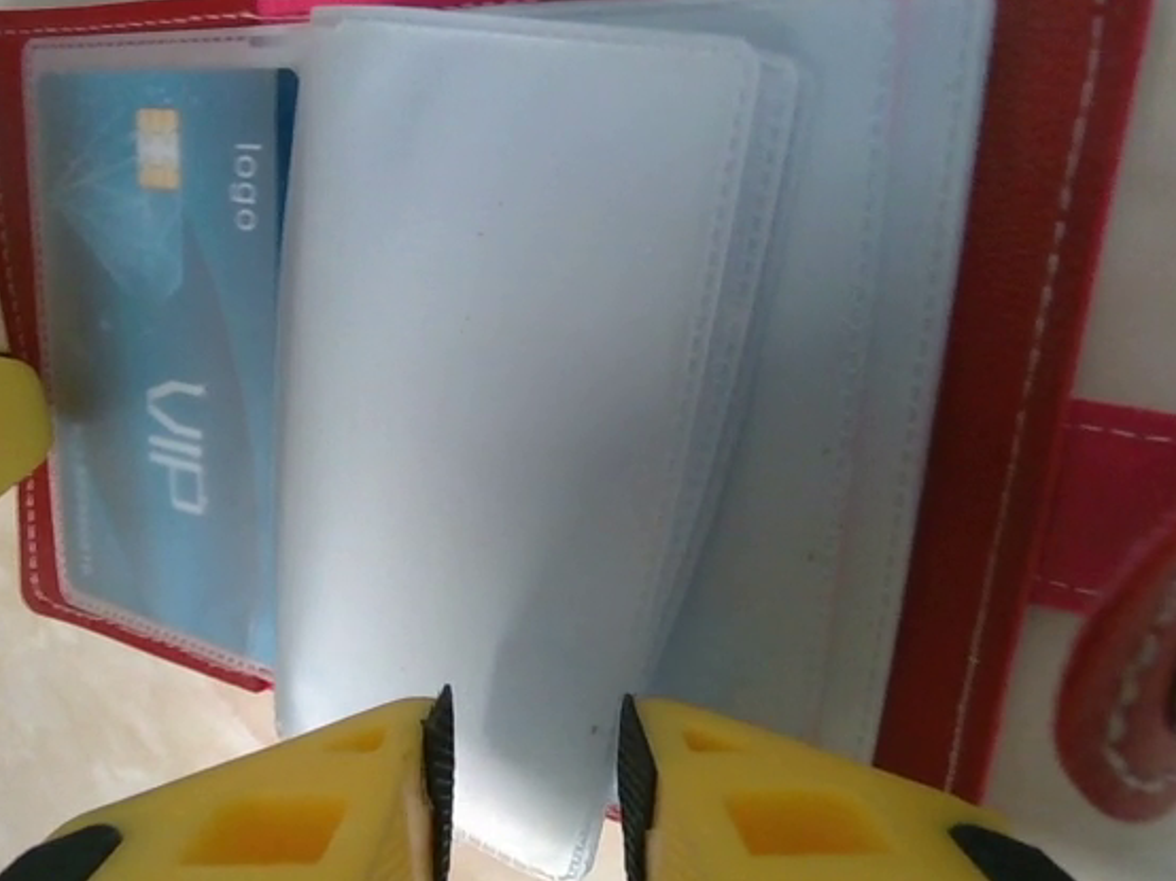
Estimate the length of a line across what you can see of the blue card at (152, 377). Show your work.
True size ≈ 8.8 cm
Edges: (143, 618), (165, 70)
Size in pixels = √((165 − 143)² + (618 − 70)²) = 548 px
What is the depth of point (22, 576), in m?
0.171
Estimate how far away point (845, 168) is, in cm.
8.1
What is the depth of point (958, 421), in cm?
8.4
